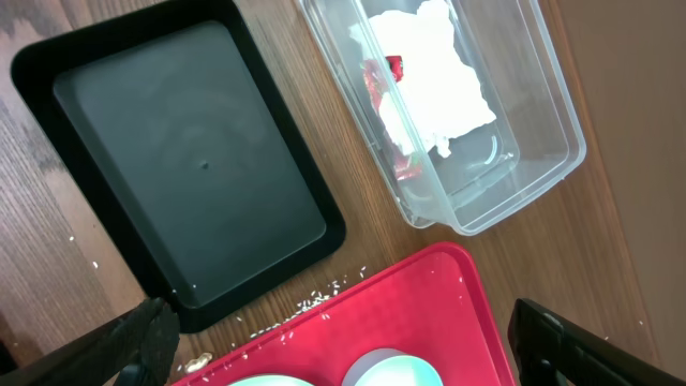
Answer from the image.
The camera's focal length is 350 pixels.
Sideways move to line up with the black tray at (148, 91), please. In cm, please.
18.5 centimeters left
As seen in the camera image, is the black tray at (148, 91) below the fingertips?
no
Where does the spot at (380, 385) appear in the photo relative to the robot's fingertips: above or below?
below
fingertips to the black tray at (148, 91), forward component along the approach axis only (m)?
0.266 meters
